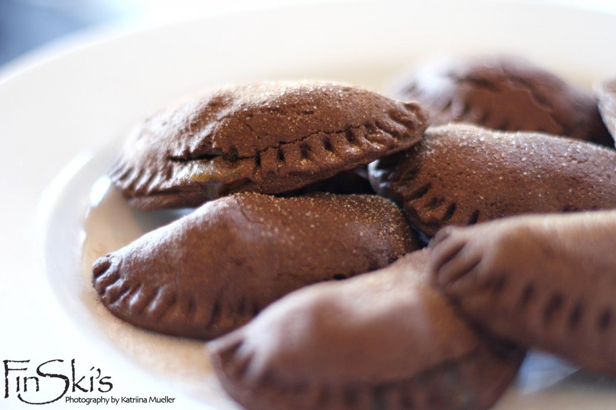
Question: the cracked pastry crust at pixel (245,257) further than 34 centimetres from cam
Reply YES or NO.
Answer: NO

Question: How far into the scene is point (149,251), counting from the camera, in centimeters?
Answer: 24.9 centimetres

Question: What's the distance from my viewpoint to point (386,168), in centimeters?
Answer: 27.9 centimetres

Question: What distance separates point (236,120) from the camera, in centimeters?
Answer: 26.3 centimetres

